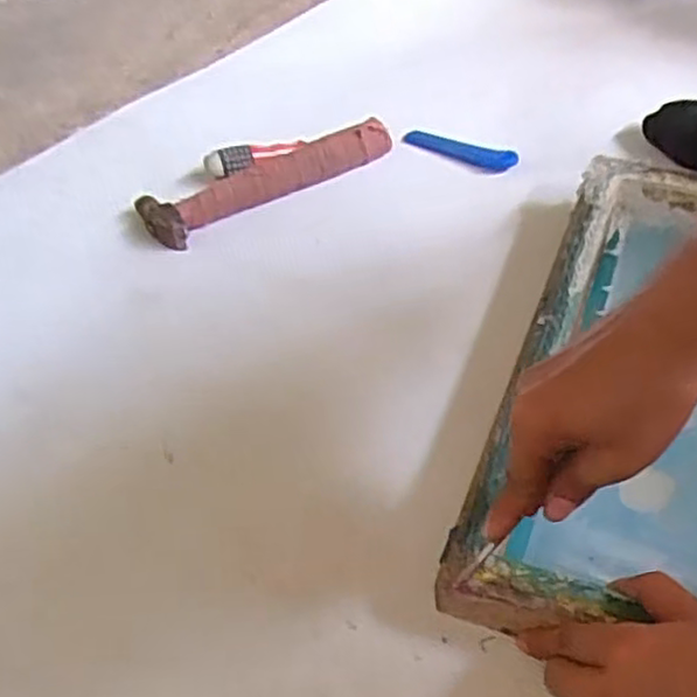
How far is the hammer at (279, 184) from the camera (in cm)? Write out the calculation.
Opposite edges: (145, 229), (392, 142)
Real size parallel to the image plane ≈ 26.1 cm
Size in pixels = sqrt((392 - 145)^2 + (229 - 142)^2) = 262 px
Focal length ≈ 760 px
Distance = focal length * real size / size in pixels = 760 * 26.1 / 262 = 75.7 cm
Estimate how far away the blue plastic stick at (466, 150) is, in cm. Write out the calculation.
Opposite edges: (401, 140), (516, 165)
Real size parallel to the image plane ≈ 12.6 cm
Size in pixels = sqrt((516 - 401)^2 + (165 - 140)^2) = 118 px
Distance = focal length * real size / size in pixels = 760 * 12.6 / 118 = 81.2 cm
